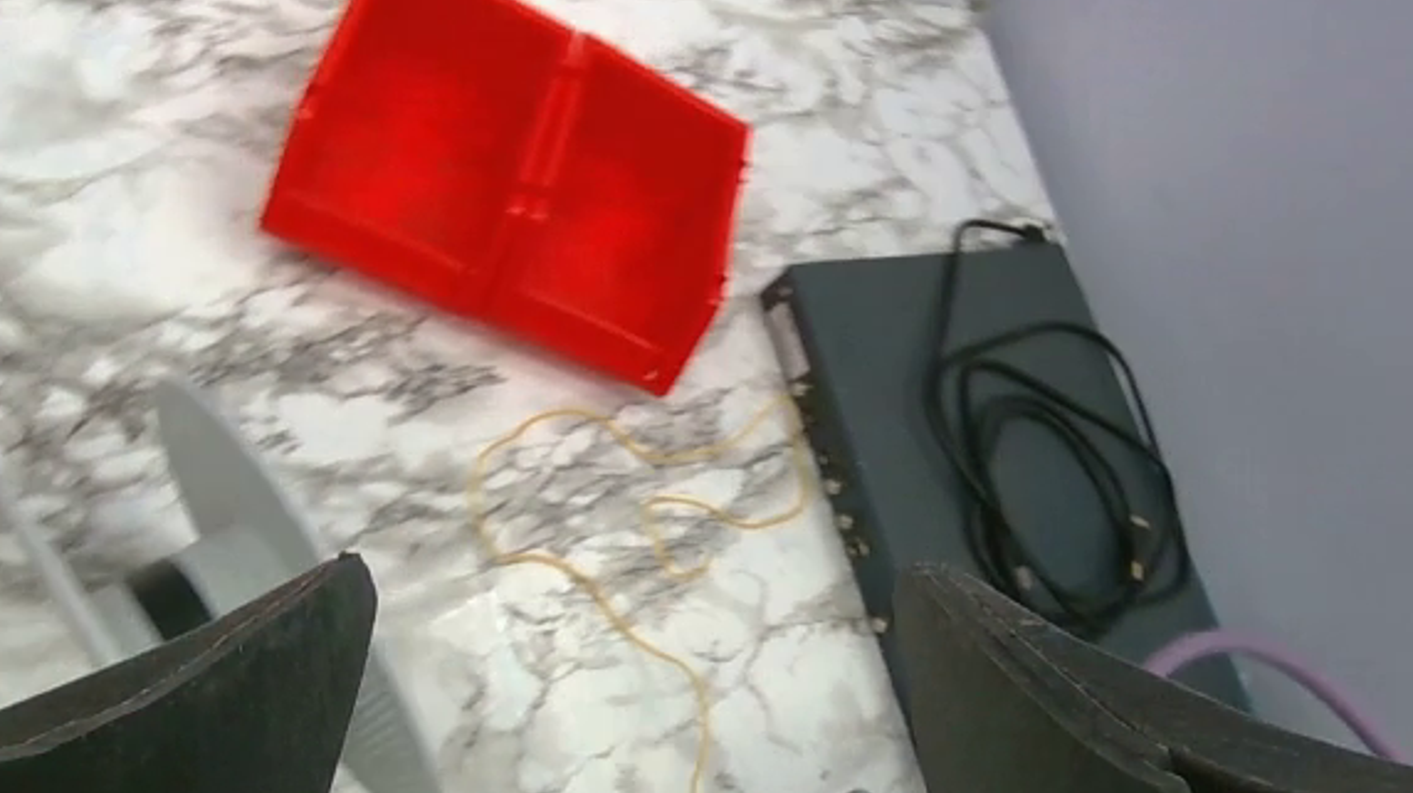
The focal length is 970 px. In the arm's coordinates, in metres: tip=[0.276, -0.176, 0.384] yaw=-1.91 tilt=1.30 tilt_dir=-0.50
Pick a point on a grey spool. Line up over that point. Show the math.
Grey spool: pixel (255, 542)
Where the gripper would land: (296, 768)
Error right in the picture: about -0.041 m
Error up in the picture: about 0.068 m
Picture right, in the arm's axes = (cos(yaw), sin(yaw)) = (cos(-1.91), sin(-1.91)) = (-0.333, -0.943)
Picture up, in the arm's axes = (-sin(yaw), cos(yaw)) = (0.943, -0.333)
Move = error right * picture right + error up * picture up = -0.041 * (-0.333, -0.943) + 0.068 * (0.943, -0.333) = (0.078, 0.016) m
New position = tip + move = (0.276, -0.176) + (0.078, 0.016) = (0.354, -0.160) m
Length of the move = sqrt(0.078^2 + 0.016^2) = 0.080 m
Lined up before the move (within 0.02 m)? 0.080 >= 0.02, so no
